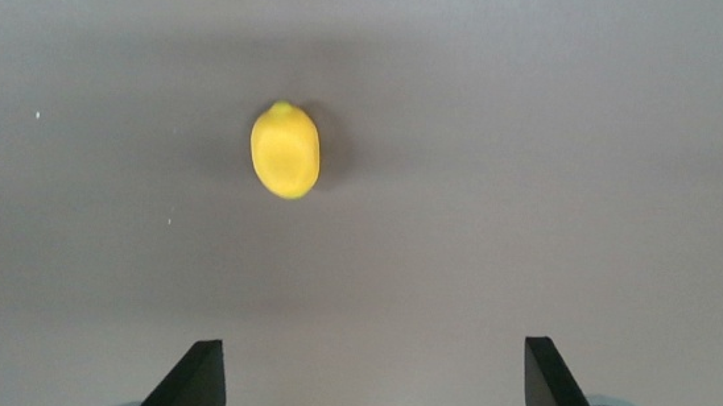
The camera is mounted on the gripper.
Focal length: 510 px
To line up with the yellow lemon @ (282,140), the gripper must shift left.
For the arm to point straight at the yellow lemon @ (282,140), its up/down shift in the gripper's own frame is 1.8 in up.
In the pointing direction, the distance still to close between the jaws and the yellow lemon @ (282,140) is 11.5 in.
